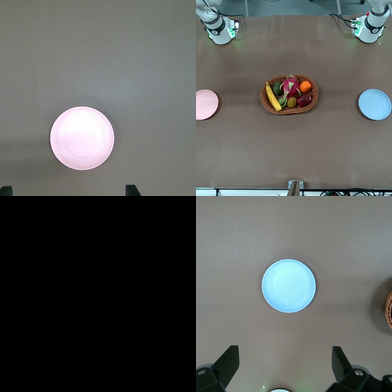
What's the remaining forward stroke to the pink plate @ (x=82, y=138)? No need to be exact. Answer: around 44 cm
Is the pink plate @ (x=82, y=138) to your left, gripper-wise? Answer: no
